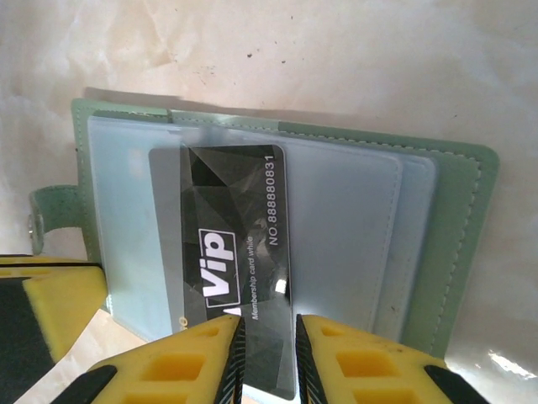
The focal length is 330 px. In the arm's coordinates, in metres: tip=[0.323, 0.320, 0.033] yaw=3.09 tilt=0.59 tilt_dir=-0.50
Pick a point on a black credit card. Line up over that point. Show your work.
Black credit card: at (234, 243)
Where the gripper would land: (293, 309)
Gap right in the picture ≈ -0.020 m
Gap up in the picture ≈ 0.019 m
Picture right, in the arm's axes = (cos(yaw), sin(yaw)) = (cos(3.09), sin(3.09)) = (-0.999, 0.052)
Picture up, in the arm's axes = (-sin(yaw), cos(yaw)) = (-0.052, -0.999)
Move = gap right × picture right + gap up × picture up = -0.020 × (-0.999, 0.052) + 0.019 × (-0.052, -0.999) = (0.019, -0.020) m
Goal = tip + move = (0.323, 0.320) + (0.019, -0.020) = (0.342, 0.300) m
Distance to move = √(0.019² + (-0.020)²) = 0.028 m
Already lined up (within 0.02 m)? 0.028 ≥ 0.02, so no
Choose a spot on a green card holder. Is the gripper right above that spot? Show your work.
Green card holder: at (467, 167)
Where the gripper would land: (293, 309)
Gap right in the picture ≈ 0.044 m
Gap up in the picture ≈ 0.046 m
Picture right, in the arm's axes = (cos(yaw), sin(yaw)) = (cos(3.09), sin(3.09)) = (-0.999, 0.052)
Picture up, in the arm's axes = (-sin(yaw), cos(yaw)) = (-0.052, -0.999)
Move = gap right × picture right + gap up × picture up = 0.044 × (-0.999, 0.052) + 0.046 × (-0.052, -0.999) = (-0.046, -0.044) m
Goal = tip + move = (0.323, 0.320) + (-0.046, -0.044) = (0.277, 0.276) m
Distance to move = √((-0.046)² + (-0.044)²) = 0.064 m
Lined up (within 0.02 m)? 0.064 ≥ 0.02, so no
